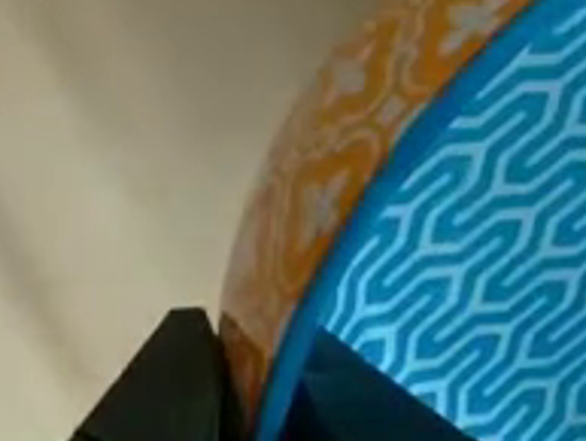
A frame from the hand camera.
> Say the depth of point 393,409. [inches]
3.3 in
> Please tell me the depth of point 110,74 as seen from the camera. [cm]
26.3 cm
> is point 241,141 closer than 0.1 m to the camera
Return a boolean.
false
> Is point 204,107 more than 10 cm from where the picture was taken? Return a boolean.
true
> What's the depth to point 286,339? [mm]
85 mm
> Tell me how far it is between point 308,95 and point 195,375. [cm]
3.2 cm
